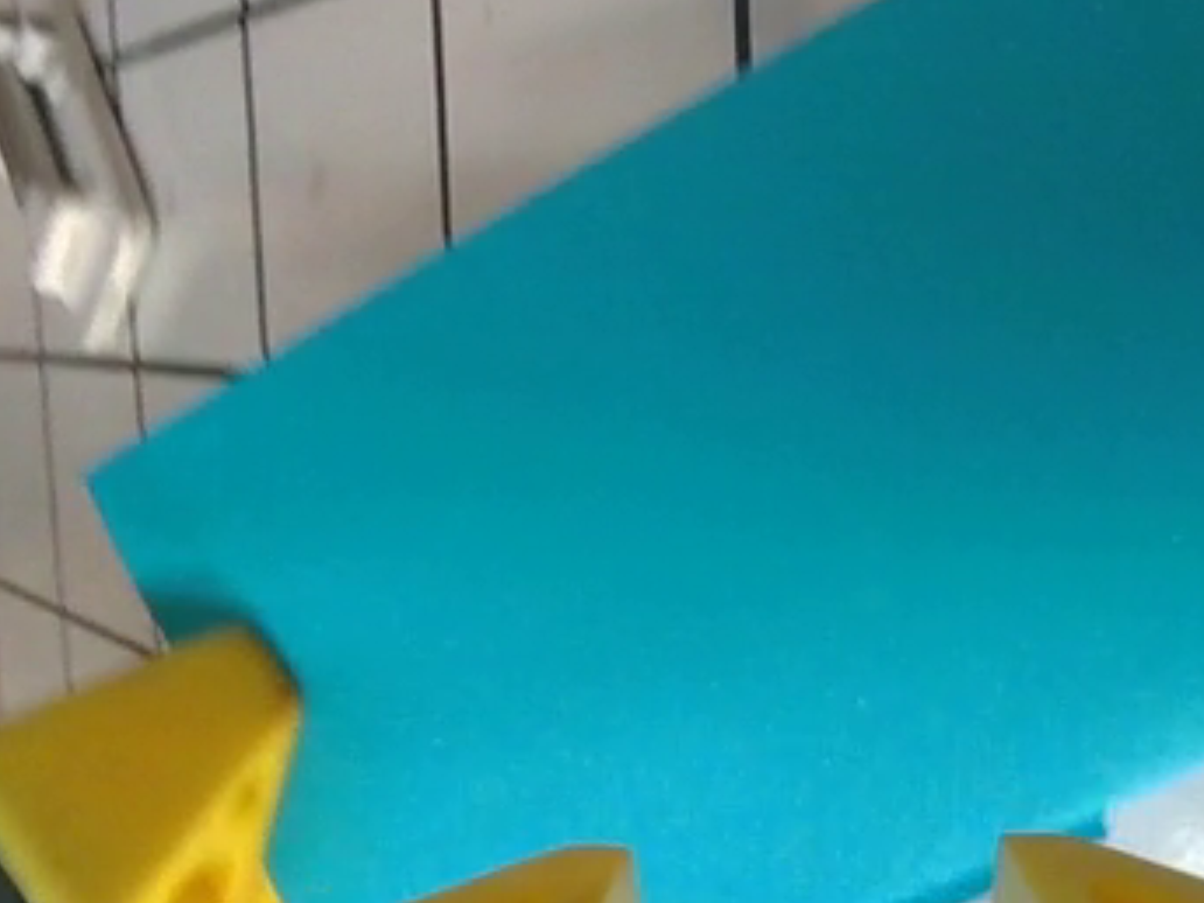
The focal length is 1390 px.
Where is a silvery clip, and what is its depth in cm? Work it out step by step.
Location: (61, 162)
Edges: (11, 12), (121, 329)
Apparent size = √((121 − 11)² + (329 − 12)²) = 336 px
Physical size ≈ 11.4 cm
Distance = focal length × physical size ÷ apparent size = 1390 × 11.4 ÷ 336 = 47.2 cm
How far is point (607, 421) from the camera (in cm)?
16.2
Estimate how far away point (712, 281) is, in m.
0.16
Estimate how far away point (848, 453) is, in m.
0.15
